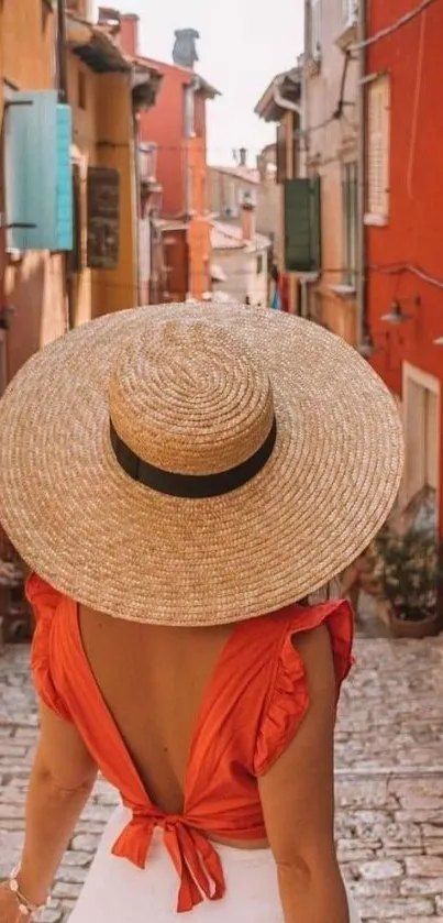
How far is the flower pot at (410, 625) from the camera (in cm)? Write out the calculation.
Edges: (388, 622), (440, 625)
Real span ≈ 40.2 cm
Span in pixels = √((440 - 388)² + (625 - 622)²) = 52 px
Focal length ≈ 1300 px
Distance = focal length · real span / span in pixels = 1300 · 40.2 / 52 = 1005.0 cm
